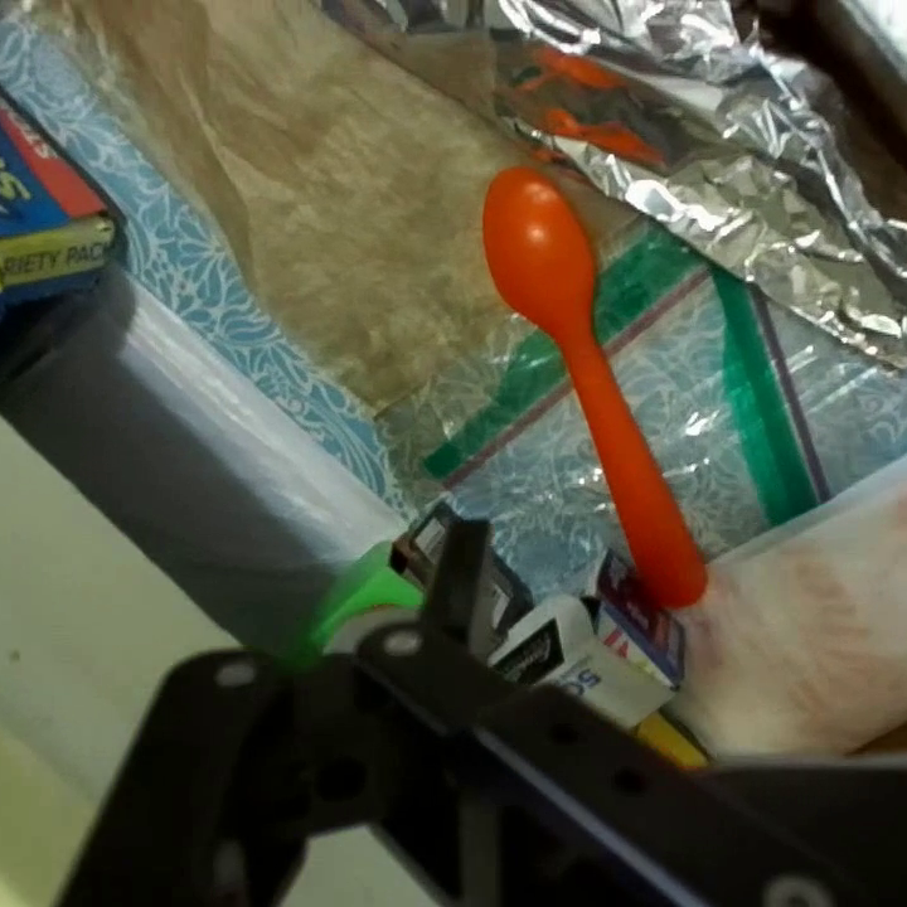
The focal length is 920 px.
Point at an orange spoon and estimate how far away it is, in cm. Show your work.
Position in the image: (536, 241)
Endpoints: (508, 169), (663, 604)
Span in the image = sqrt((663 - 508)^2 + (604 - 169)^2) = 462 px
Physical span: about 15.4 cm
Distance = focal length * physical span / span in the image = 920 * 15.4 / 462 = 30.7 cm
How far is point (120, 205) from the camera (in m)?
0.316
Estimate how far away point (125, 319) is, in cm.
32.6
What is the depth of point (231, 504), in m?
0.341
